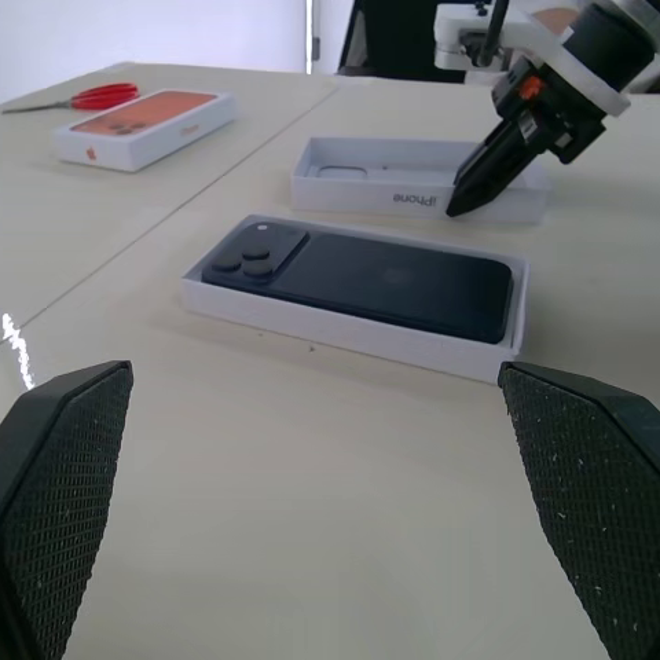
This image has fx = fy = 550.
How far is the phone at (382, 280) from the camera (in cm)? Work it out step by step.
Actual span ≈ 15.6 cm
Edges: (222, 250), (508, 304)
Span in the image = √((508 − 222)² + (304 − 250)²) = 291 px
Depth = focal length × actual span / span in the image = 550 × 15.6 / 291 = 29.5 cm
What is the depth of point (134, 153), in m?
0.476
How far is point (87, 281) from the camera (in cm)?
34.0
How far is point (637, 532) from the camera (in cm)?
6.6
